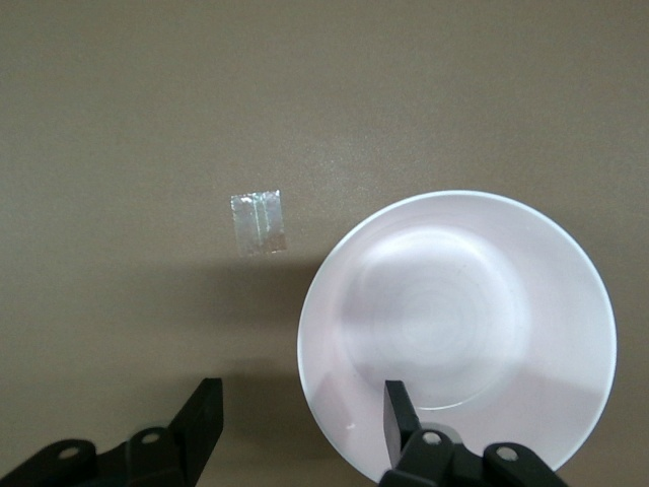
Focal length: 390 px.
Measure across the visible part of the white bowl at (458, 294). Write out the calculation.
Physical span ≈ 11.9 cm
Edge pixels: (298, 342), (614, 323)
Span in pixels = sqrt((614 - 298)^2 + (342 - 323)^2) = 317 px
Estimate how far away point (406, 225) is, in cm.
18.0
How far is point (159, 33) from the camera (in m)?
0.187
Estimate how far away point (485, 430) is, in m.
0.176
